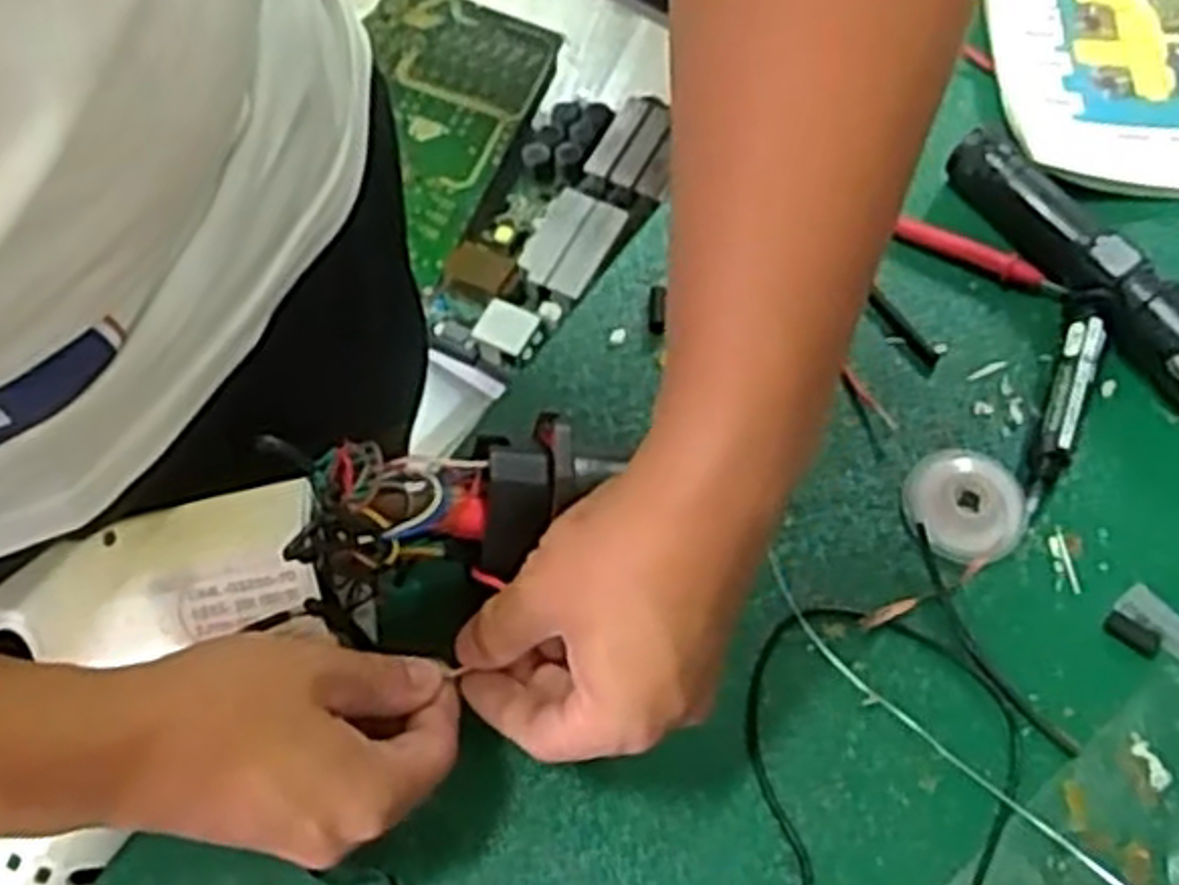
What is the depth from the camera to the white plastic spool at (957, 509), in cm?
52.7
